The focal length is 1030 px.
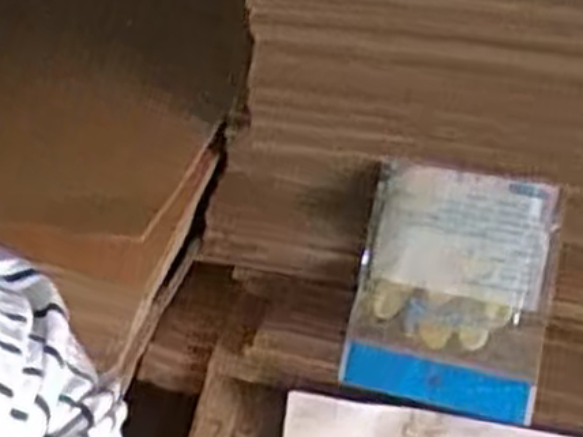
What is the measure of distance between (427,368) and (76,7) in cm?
43.3

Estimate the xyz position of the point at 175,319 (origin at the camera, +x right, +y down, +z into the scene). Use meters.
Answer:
(-0.098, 0.084, 0.872)

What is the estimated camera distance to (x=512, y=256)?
71.1 cm

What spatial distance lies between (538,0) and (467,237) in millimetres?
175

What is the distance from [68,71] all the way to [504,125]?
42.2cm

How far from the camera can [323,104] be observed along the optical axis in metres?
0.726

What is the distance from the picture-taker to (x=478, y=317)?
28.48 inches

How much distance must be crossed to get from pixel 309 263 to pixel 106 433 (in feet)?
1.419

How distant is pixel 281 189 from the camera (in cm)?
76.4

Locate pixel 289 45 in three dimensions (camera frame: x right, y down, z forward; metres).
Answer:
(-0.001, -0.122, 0.724)

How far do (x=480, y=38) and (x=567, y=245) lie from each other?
160 mm

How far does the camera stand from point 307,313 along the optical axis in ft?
2.668

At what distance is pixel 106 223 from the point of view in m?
0.672

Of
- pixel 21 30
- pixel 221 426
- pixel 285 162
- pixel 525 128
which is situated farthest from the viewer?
pixel 21 30

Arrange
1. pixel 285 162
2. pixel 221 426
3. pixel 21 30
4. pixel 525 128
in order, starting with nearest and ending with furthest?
pixel 525 128
pixel 285 162
pixel 221 426
pixel 21 30

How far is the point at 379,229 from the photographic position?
0.740 metres

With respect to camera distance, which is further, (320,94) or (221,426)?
(221,426)

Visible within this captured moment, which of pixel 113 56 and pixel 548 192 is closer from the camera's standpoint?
pixel 548 192

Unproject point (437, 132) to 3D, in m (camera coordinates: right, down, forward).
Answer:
(0.101, -0.059, 0.706)

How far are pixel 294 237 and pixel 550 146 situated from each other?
0.201m

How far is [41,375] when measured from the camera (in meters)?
0.331

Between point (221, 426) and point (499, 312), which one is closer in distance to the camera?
point (499, 312)

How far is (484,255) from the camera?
28.22 inches
